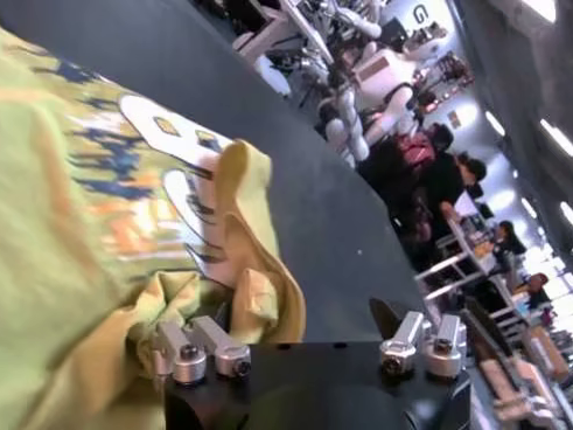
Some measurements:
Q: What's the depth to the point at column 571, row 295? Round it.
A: I'd estimate 455 centimeters.
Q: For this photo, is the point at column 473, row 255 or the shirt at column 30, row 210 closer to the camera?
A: The shirt at column 30, row 210 is closer.
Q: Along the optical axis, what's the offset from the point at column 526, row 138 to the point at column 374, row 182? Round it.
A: Approximately -262 centimeters.
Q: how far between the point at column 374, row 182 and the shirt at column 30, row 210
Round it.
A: 321 centimeters or so.
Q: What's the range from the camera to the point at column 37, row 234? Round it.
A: I'd say 18 centimeters.
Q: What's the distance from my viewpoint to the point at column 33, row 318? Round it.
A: Depth: 16 centimeters.
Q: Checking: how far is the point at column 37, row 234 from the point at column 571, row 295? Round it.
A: About 572 centimeters.
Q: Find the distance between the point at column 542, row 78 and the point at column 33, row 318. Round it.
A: About 720 centimeters apart.
